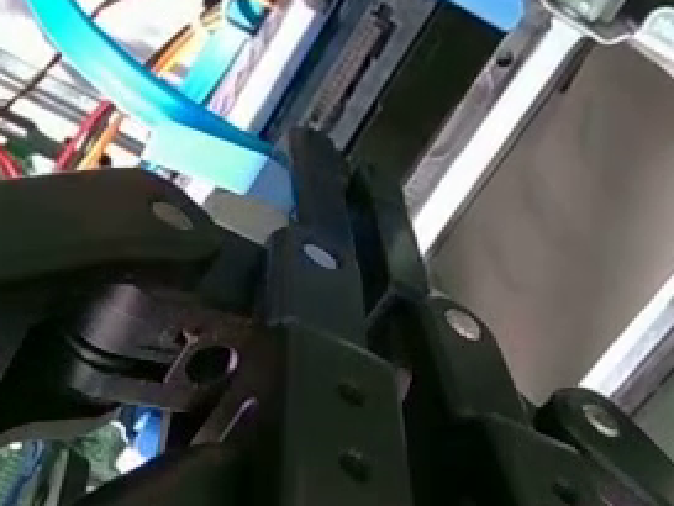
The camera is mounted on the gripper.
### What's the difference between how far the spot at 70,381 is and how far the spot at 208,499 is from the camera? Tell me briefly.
My estimate is 2.5 cm.

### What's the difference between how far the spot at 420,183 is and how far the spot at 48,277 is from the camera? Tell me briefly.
My estimate is 8.4 cm.

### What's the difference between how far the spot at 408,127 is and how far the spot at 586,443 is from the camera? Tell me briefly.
My estimate is 5.6 cm.

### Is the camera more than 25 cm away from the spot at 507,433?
No.

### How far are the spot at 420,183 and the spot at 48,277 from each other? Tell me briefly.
It comes to 9.6 cm.

